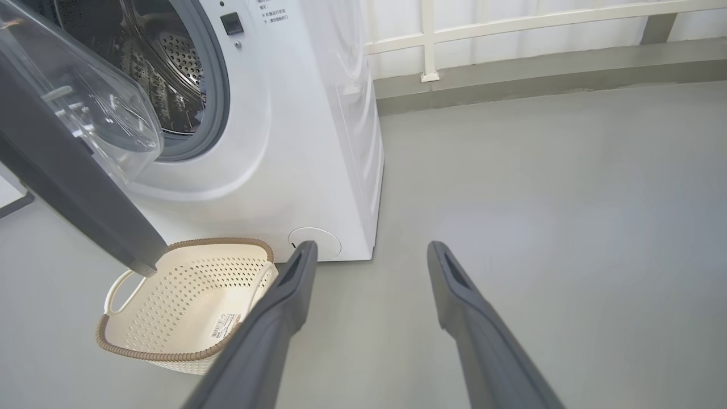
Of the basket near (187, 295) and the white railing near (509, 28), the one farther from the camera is the white railing.
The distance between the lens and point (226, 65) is three hundred forty-five millimetres.
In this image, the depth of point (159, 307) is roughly five hundred twenty-four millimetres.
